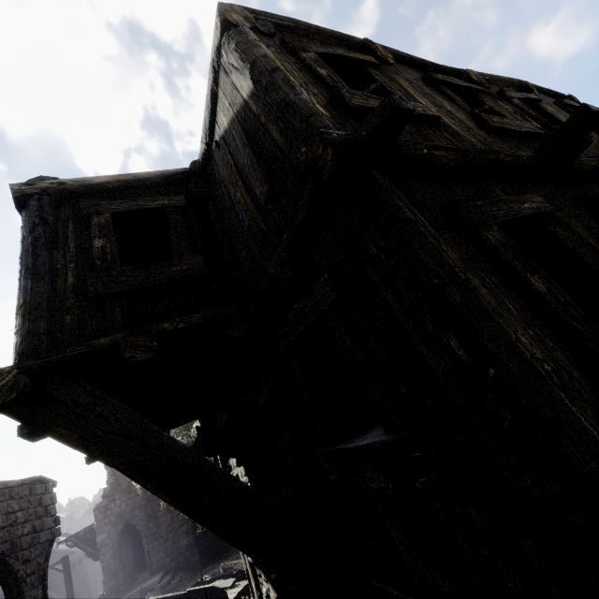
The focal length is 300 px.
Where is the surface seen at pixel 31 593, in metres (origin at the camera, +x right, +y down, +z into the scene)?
(-9.04, 9.93, 10.10)

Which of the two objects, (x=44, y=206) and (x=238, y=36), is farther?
(x=44, y=206)

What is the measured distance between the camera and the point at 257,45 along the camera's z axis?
285cm

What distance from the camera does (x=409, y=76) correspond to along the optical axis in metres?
4.24

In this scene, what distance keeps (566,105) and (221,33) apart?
7.50m

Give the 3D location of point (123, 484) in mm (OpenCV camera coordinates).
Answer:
(-13760, 14417, 23359)

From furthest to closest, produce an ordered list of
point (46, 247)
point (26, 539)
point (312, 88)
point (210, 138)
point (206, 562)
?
point (206, 562)
point (26, 539)
point (210, 138)
point (46, 247)
point (312, 88)

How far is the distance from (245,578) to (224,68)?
1460 cm

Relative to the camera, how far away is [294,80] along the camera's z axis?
2.52m

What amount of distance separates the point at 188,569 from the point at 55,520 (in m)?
14.2

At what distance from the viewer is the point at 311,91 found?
265 centimetres

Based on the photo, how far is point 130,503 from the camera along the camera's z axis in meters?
22.9

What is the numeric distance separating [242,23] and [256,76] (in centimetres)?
99

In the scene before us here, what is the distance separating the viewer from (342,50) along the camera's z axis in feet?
11.7

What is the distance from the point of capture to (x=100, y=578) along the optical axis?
3684cm

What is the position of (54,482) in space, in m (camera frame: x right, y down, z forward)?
(-10.65, 7.96, 13.03)

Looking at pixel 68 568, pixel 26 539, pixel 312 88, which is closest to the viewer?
pixel 312 88

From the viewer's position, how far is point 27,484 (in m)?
11.6

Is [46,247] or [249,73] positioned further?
[46,247]

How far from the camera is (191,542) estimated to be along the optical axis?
2236cm

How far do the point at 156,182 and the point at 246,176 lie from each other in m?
2.17

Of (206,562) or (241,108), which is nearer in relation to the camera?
(241,108)

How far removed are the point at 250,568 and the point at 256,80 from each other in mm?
8242
